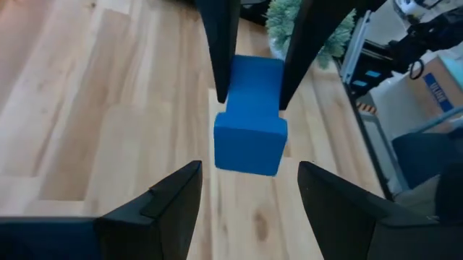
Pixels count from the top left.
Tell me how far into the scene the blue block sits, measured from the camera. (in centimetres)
roughly 9.8 centimeters
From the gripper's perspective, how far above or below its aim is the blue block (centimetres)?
2.4 centimeters up
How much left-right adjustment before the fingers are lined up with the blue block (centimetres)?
0.3 centimeters left
